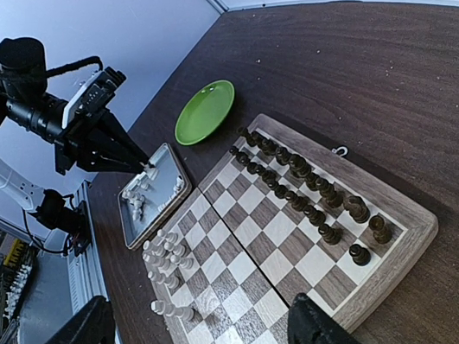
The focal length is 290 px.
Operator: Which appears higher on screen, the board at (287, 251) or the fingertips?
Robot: In the shot, the board at (287, 251) appears higher than the fingertips.
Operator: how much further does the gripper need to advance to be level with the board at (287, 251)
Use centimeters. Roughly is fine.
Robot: The board at (287, 251) is 15 cm ahead.
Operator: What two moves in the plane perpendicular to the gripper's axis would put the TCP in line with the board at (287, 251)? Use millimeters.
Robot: Move the gripper 90 mm to the right and 111 mm down.
